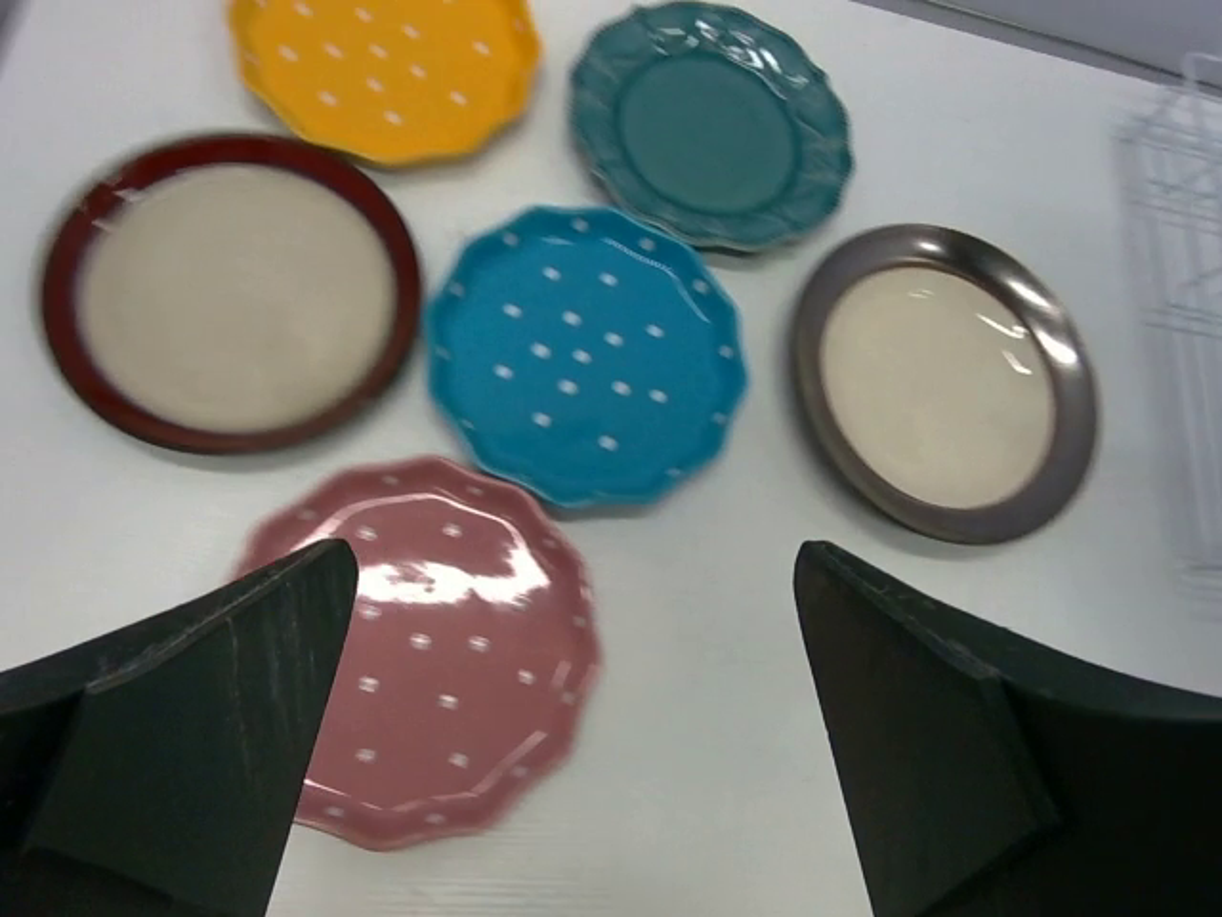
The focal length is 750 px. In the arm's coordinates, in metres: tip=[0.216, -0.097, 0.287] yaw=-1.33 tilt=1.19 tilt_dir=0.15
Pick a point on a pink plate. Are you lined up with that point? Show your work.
Pink plate: pixel (468, 663)
Where the gripper would land, going straight down: (481, 648)
Offset right in the image ≈ -0.006 m
Offset up in the image ≈ -0.009 m
Image right, in the arm's axes = (cos(yaw), sin(yaw)) = (cos(-1.33), sin(-1.33)) = (0.238, -0.971)
Image up, in the arm's axes = (-sin(yaw), cos(yaw)) = (0.971, 0.238)
Move = offset right · image right + offset up · image up = -0.006 · (0.238, -0.971) + (-0.009) · (0.971, 0.238) = (-0.010, 0.004) m
Goal = tip + move = (0.216, -0.097) + (-0.010, 0.004) = (0.206, -0.093) m
Length of the move = √((-0.010)² + 0.004²) = 0.011 m
Lined up (within 0.02 m)? 0.011 < 0.02, so yes
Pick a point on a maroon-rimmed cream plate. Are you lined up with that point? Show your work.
Maroon-rimmed cream plate: pixel (159, 163)
Where the gripper would land, going straight down: (481, 648)
Offset right in the image ≈ -0.202 m
Offset up in the image ≈ 0.269 m
Image right, in the arm's axes = (cos(yaw), sin(yaw)) = (cos(-1.33), sin(-1.33)) = (0.238, -0.971)
Image up, in the arm's axes = (-sin(yaw), cos(yaw)) = (0.971, 0.238)
Move = offset right · image right + offset up · image up = -0.202 · (0.238, -0.971) + 0.269 · (0.971, 0.238) = (0.213, 0.260) m
Goal = tip + move = (0.216, -0.097) + (0.213, 0.260) = (0.429, 0.163) m
Length of the move = √(0.213² + 0.260²) = 0.336 m
Lined up (within 0.02 m)? 0.336 ≥ 0.02, so no
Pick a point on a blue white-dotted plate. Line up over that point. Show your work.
Blue white-dotted plate: pixel (587, 371)
Where the gripper would land, going straight down: (481, 648)
Offset right in the image ≈ 0.055 m
Offset up in the image ≈ 0.166 m
Image right, in the arm's axes = (cos(yaw), sin(yaw)) = (cos(-1.33), sin(-1.33)) = (0.238, -0.971)
Image up, in the arm's axes = (-sin(yaw), cos(yaw)) = (0.971, 0.238)
Move = offset right · image right + offset up · image up = 0.055 · (0.238, -0.971) + 0.166 · (0.971, 0.238) = (0.174, -0.014) m
Goal = tip + move = (0.216, -0.097) + (0.174, -0.014) = (0.390, -0.111) m
Length of the move = √(0.174² + (-0.014)²) = 0.175 m
Already lined up (within 0.02 m)? 0.175 ≥ 0.02, so no
